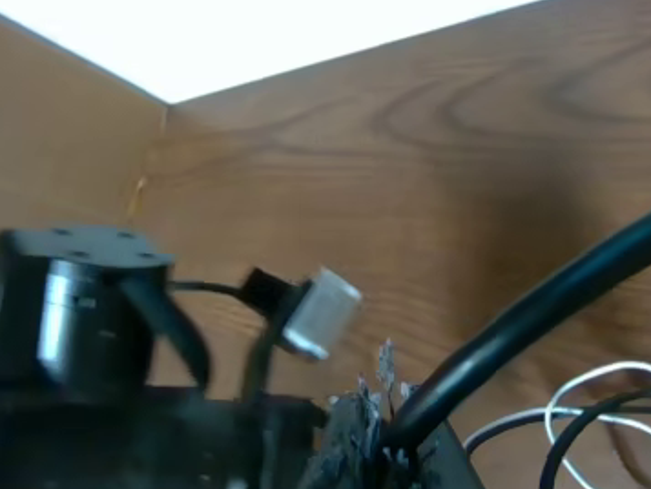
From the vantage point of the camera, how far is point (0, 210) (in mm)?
876

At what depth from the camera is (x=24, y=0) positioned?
81.7cm

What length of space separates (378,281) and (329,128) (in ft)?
0.718

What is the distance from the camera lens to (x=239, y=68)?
83.6 centimetres

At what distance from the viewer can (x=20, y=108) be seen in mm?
881

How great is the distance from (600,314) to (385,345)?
0.192 m

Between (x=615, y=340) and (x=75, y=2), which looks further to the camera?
(x=75, y=2)

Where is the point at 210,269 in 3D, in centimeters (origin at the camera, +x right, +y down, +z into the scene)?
(-14.4, 3.1, 77.3)

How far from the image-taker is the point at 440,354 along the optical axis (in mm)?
481

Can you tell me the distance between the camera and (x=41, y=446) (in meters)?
0.243

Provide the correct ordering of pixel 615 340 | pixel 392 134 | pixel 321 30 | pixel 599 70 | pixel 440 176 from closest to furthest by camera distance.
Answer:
1. pixel 615 340
2. pixel 599 70
3. pixel 440 176
4. pixel 392 134
5. pixel 321 30

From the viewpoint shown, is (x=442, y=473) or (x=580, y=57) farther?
(x=580, y=57)

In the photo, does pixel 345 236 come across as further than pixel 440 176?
Yes

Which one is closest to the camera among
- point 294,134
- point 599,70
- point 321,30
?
point 599,70

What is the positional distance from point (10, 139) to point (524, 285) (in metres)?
0.762

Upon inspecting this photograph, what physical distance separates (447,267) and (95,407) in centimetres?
32.5

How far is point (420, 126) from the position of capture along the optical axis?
58.1 centimetres

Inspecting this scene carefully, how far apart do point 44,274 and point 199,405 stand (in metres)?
0.091

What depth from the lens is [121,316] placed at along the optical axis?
239mm

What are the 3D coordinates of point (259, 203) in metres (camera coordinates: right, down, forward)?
(-0.079, -0.051, 0.741)

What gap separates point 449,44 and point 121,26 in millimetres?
464

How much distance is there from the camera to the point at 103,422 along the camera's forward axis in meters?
0.255

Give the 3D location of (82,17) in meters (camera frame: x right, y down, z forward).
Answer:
(-0.325, -0.307, 0.817)
